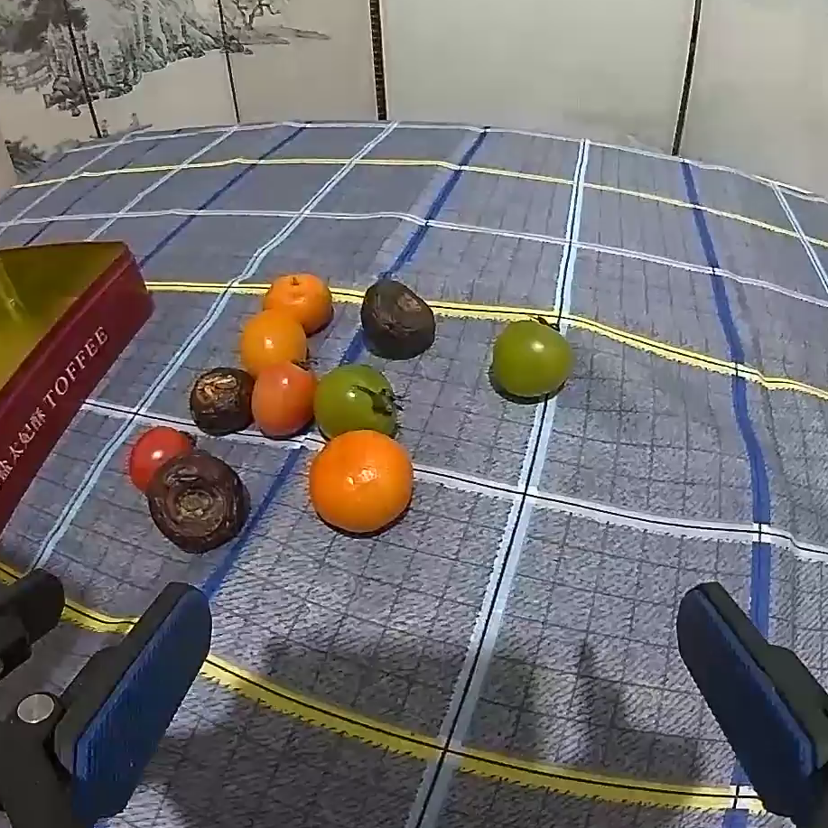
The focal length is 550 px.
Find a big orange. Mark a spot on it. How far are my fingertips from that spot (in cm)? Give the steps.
Where the fingertips would meet: at (446, 577), depth ≈ 12.9 cm
Big orange: at (358, 483), depth ≈ 19.9 cm
Forward = object depth − fingertip depth = 19.9 − 12.9 = 7.0 cm
Right of the fingertips ≈ -3.1 cm
Down from the fingertips ≈ -1.5 cm
Total distance = √(forward² + right² + down²) = √(7.0² + (-3.1)² + (-1.5)²) = 7.8 cm
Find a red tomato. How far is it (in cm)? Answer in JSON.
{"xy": [163, 442], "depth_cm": 21.7}
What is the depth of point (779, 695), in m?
0.064
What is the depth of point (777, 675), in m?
0.068
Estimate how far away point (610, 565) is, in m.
0.204
